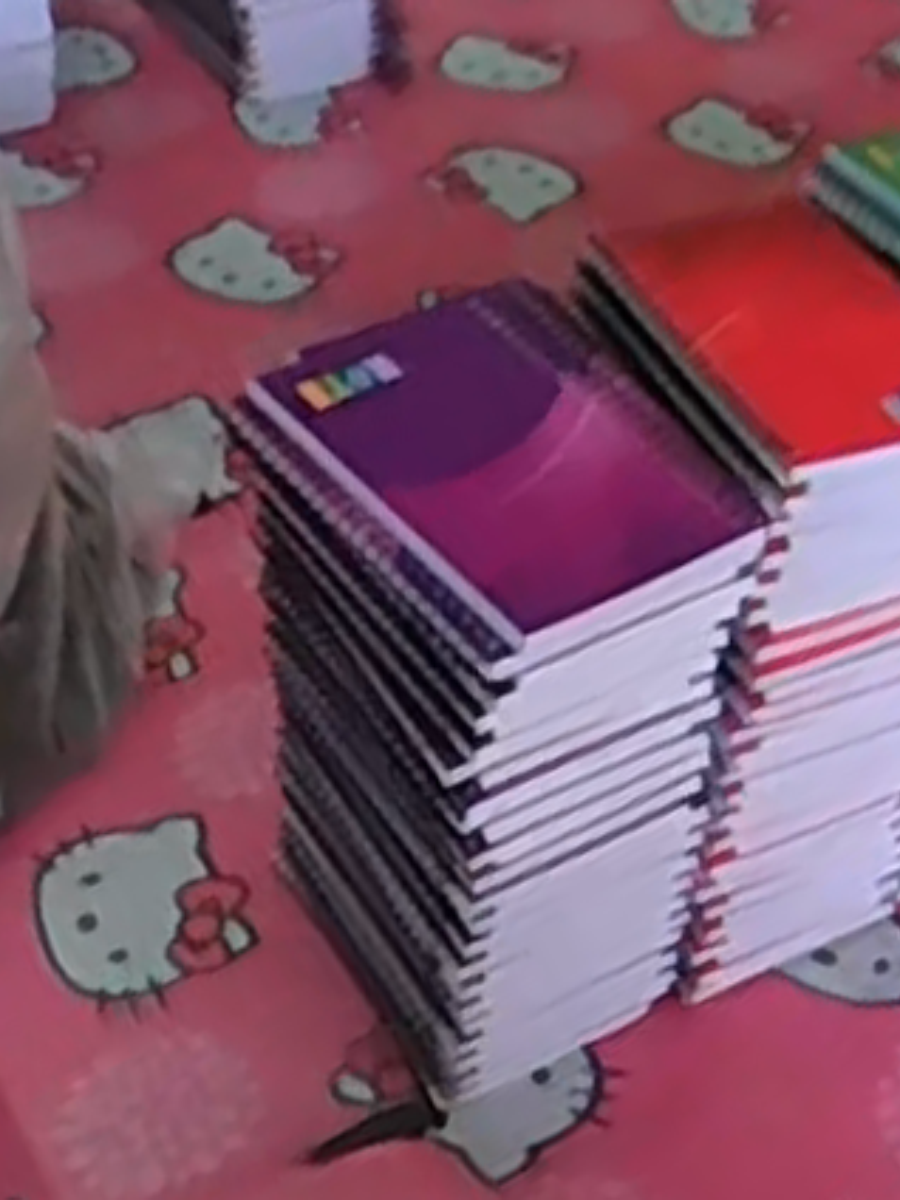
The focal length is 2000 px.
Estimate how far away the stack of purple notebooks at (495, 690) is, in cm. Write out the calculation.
Edges: (453, 296), (543, 1067)
True size: about 24.5 cm
Size in pixels = sqrt((543 - 453)^2 + (1067 - 296)^2) = 776 px
Distance = focal length * true size / size in pixels = 2000 * 24.5 / 776 = 63.1 cm
